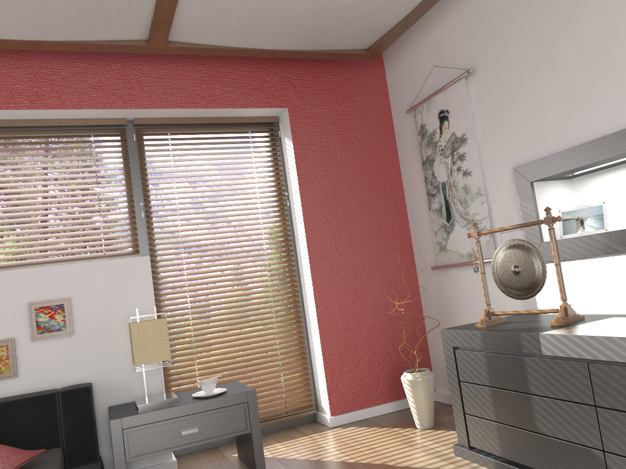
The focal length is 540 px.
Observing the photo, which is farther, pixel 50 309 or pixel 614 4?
pixel 50 309

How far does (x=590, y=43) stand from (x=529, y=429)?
1673 millimetres

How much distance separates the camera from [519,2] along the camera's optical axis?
273cm

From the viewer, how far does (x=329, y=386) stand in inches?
137

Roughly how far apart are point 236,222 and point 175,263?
0.50m

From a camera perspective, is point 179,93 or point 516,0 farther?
point 179,93

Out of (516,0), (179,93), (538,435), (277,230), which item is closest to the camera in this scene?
(538,435)

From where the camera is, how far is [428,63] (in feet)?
11.4

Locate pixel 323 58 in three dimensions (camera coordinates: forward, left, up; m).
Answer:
(3.55, -0.07, 1.15)

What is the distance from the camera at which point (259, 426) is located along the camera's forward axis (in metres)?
2.74

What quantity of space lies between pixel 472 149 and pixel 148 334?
2057 mm

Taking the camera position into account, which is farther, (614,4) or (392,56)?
(392,56)

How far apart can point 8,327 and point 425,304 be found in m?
2.54

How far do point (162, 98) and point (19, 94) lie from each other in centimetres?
78

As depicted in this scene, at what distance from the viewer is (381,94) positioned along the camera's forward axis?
393cm

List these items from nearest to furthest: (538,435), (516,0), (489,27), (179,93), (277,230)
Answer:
1. (538,435)
2. (516,0)
3. (489,27)
4. (179,93)
5. (277,230)

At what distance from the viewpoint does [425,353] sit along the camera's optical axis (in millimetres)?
3768

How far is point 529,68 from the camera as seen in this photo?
271 centimetres

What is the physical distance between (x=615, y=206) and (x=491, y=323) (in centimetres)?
84

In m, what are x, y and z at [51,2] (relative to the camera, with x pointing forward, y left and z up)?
(2.44, 1.18, 1.05)

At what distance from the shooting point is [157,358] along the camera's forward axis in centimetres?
274

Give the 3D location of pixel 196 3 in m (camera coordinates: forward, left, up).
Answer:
(2.68, 0.58, 1.14)

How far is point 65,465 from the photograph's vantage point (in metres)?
2.63
